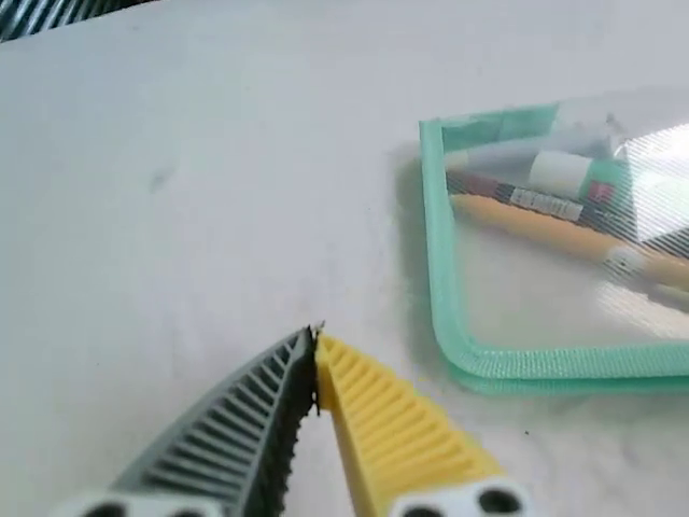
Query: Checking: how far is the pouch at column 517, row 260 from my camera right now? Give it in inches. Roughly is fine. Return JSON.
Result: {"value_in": 8}
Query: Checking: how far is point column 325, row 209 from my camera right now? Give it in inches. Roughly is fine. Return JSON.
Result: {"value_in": 10}
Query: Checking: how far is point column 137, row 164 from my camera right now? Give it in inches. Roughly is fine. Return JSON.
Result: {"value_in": 12}
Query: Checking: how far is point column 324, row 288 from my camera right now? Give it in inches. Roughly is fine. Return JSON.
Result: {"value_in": 9}
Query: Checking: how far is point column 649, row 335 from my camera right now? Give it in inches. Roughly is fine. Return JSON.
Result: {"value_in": 7}
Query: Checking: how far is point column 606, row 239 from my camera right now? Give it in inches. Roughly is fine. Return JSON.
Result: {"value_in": 8}
